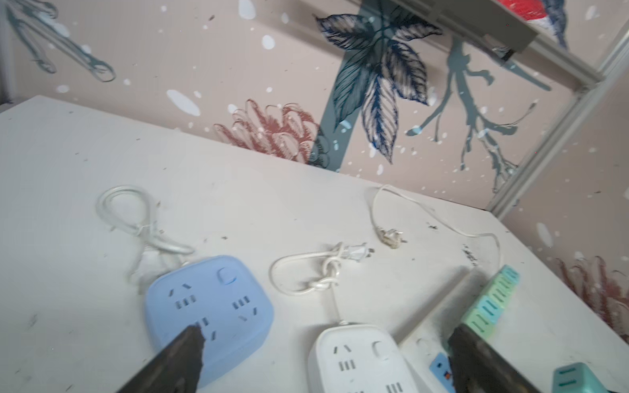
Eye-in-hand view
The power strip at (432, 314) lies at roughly 13.6 inches from the camera.
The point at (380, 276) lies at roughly 16.3 inches from the camera.
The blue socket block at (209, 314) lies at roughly 9.8 inches from the camera.
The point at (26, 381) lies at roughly 7.9 inches from the camera.
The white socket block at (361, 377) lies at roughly 10.0 inches from the camera.
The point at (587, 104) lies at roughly 26.3 inches from the camera.
